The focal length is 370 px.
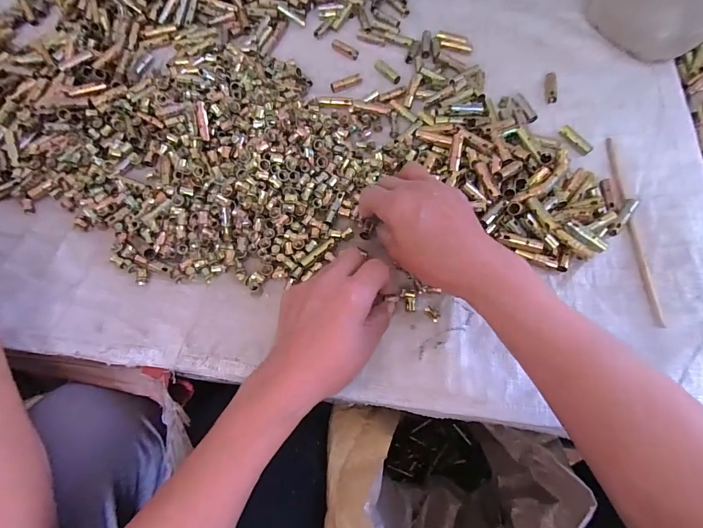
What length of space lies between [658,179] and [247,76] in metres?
0.467

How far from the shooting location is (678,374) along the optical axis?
0.301 metres

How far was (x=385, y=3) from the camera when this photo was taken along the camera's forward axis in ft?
1.738

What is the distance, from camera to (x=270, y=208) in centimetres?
37.7

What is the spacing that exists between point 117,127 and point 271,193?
20.9cm

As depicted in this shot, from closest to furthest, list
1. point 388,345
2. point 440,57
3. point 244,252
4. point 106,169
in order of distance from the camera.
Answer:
point 388,345 → point 244,252 → point 106,169 → point 440,57

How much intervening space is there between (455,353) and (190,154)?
34.4 cm

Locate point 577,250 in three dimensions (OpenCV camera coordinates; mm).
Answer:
(211, -13, 348)

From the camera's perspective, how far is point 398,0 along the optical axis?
53.6 centimetres

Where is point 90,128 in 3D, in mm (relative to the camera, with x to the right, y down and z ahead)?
(-299, -155, 426)

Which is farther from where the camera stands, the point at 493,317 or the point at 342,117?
the point at 342,117

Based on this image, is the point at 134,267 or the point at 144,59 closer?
the point at 134,267

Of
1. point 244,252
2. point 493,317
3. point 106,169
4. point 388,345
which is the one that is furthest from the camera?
point 106,169

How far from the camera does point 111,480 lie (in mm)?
326

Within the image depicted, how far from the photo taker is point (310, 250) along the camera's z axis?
369 millimetres

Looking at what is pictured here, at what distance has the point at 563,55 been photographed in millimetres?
487

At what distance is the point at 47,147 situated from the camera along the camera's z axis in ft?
1.402

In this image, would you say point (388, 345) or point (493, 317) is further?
point (388, 345)

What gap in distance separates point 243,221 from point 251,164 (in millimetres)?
58

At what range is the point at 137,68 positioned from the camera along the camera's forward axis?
478mm

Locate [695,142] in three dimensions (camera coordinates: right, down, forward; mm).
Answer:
(382, -135, 414)

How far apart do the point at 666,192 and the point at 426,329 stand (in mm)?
292

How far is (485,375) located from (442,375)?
0.037 meters
